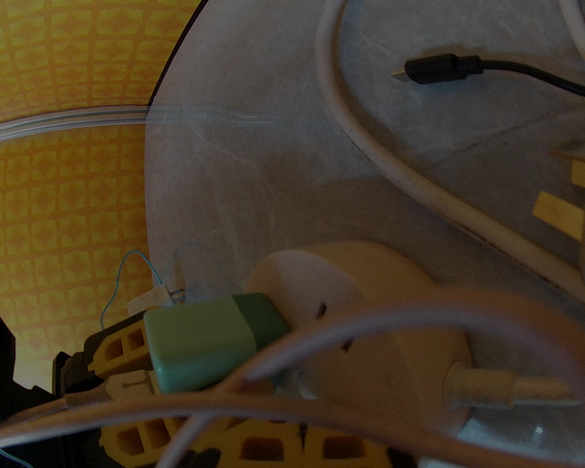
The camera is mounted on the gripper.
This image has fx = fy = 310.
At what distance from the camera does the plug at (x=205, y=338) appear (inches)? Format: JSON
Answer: {"value_in": 3.4}
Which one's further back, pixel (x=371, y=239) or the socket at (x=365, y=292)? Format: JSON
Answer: {"value": "pixel (x=371, y=239)"}
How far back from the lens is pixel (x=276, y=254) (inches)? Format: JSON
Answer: {"value_in": 4.1}
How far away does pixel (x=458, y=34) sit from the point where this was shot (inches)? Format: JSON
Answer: {"value_in": 2.5}
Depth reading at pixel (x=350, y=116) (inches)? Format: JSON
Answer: {"value_in": 4.1}
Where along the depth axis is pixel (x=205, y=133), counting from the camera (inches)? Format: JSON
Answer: {"value_in": 9.2}
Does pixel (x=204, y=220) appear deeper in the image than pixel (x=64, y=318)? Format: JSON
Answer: {"value": false}
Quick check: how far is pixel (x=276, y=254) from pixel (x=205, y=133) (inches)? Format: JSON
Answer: {"value_in": 6.9}
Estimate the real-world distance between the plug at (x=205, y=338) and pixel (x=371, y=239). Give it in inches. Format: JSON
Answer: {"value_in": 2.6}
